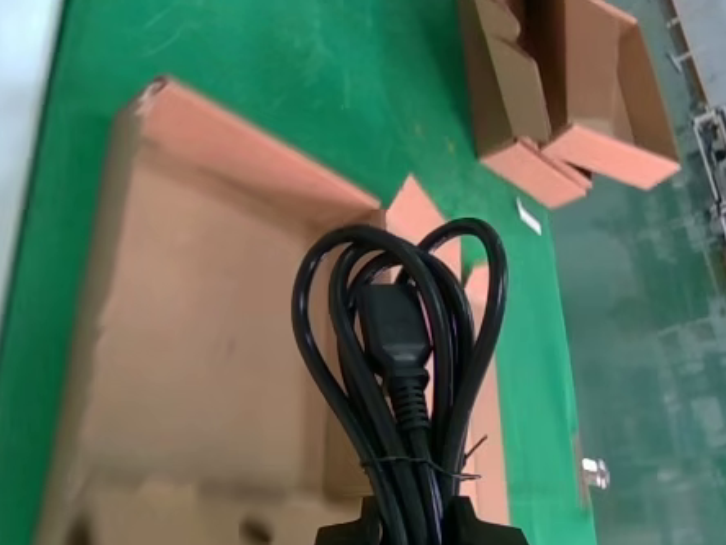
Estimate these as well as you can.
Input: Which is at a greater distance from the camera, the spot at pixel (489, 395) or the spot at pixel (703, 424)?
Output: the spot at pixel (703, 424)
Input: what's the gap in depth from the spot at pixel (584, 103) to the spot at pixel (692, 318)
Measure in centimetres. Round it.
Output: 314 cm
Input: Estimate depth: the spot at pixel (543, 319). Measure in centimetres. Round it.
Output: 71 cm
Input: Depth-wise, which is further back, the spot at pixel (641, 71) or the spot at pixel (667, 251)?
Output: the spot at pixel (667, 251)
